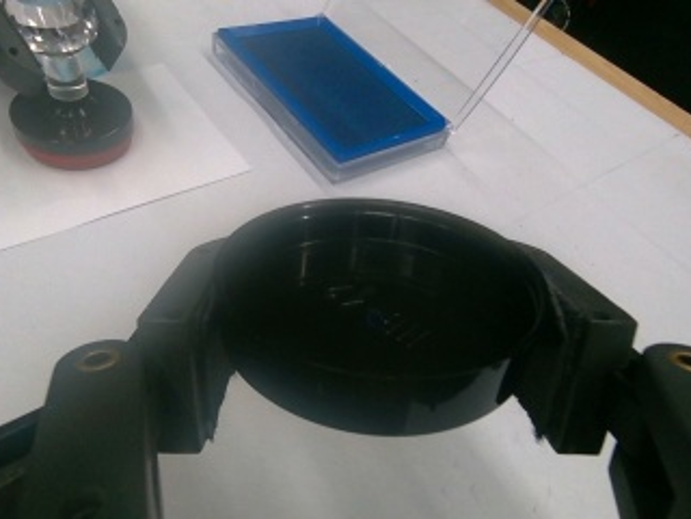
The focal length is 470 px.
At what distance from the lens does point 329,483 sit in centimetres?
15.6

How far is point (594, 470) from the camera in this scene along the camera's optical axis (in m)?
0.18

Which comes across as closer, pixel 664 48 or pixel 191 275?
pixel 191 275

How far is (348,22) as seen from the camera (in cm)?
37.2

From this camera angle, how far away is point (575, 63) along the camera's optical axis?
1.385 feet

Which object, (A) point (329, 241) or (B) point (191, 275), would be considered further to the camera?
(A) point (329, 241)

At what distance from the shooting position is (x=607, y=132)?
0.36 meters

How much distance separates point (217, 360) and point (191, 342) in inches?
0.53

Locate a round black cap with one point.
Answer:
(376, 314)

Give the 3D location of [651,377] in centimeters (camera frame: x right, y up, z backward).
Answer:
(4.3, -1.6, -6.7)

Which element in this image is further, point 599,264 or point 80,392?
point 599,264

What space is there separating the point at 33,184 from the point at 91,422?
192mm

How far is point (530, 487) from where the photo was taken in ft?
0.56

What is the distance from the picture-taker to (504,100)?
34.9 centimetres

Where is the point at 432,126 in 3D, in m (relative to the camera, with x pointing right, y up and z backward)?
(0.051, 0.078, -0.277)

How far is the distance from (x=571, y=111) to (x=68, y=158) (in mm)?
343

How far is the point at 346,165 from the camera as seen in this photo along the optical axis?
243mm
